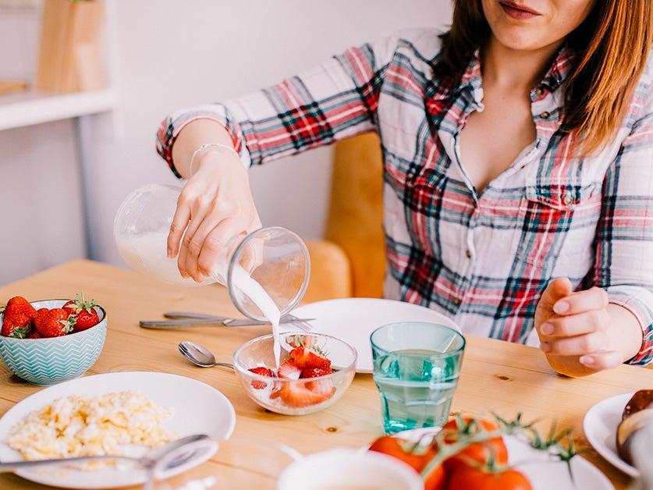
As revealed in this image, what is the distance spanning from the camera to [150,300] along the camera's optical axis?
1142 mm

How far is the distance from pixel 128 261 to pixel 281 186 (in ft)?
4.00

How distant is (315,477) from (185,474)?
0.36 feet

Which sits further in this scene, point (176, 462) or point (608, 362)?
point (608, 362)

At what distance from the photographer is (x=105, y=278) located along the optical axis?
49.0 inches

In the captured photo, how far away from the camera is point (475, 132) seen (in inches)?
51.1

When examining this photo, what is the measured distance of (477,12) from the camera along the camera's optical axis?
128cm

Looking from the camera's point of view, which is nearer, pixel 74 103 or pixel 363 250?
pixel 363 250

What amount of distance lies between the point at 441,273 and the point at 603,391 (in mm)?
532

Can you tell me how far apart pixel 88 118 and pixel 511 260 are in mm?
1686

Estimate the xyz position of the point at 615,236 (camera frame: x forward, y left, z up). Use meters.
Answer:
(1.18, -0.46, 0.01)

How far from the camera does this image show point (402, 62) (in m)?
1.38

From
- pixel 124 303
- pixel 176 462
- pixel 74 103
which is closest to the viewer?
pixel 176 462

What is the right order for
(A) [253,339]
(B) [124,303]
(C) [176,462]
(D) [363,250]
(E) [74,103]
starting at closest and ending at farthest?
(C) [176,462] < (A) [253,339] < (B) [124,303] < (D) [363,250] < (E) [74,103]

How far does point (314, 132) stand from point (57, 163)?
1.52 meters

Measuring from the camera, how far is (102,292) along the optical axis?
117 cm

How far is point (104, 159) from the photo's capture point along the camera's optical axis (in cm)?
251

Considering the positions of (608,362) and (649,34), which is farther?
(649,34)

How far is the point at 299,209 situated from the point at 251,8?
594mm

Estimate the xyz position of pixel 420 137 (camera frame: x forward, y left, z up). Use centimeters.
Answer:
(134, -17, 20)

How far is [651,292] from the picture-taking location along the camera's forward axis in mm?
1068

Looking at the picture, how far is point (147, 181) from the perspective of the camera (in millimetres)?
2437

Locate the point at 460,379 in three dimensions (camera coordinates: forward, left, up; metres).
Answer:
(0.88, -0.16, -0.16)
